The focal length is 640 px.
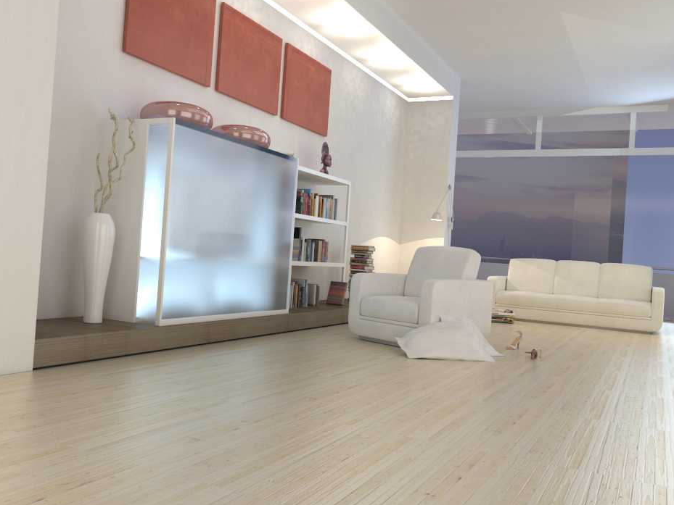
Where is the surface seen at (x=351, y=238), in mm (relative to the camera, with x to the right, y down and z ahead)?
(190, -181, 8434)

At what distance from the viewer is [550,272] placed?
29.6 feet

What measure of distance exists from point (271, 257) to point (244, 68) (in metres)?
1.89

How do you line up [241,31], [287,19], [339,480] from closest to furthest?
[339,480] → [241,31] → [287,19]

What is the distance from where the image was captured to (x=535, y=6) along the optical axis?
705cm

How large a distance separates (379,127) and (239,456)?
24.0 ft

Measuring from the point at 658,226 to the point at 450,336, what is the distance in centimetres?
750

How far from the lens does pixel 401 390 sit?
351cm

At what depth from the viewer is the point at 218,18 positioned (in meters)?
5.70

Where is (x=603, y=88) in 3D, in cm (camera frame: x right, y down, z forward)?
(416, -255, 1002)

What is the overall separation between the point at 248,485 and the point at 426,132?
8477mm

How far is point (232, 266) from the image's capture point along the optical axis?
16.3ft

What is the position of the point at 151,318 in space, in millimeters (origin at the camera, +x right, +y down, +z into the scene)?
(-1238, 442, 4304)

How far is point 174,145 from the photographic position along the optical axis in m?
4.30

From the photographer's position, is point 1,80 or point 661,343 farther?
point 661,343

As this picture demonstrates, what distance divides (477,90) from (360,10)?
4.45m

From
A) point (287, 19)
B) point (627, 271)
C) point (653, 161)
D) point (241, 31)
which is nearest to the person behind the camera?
point (241, 31)

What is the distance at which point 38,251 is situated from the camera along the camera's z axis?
337cm

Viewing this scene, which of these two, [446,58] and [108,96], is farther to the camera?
[446,58]

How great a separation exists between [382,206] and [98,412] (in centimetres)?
699

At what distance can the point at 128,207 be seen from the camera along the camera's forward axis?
14.5ft

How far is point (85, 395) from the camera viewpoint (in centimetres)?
291

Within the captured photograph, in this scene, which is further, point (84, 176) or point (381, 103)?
point (381, 103)
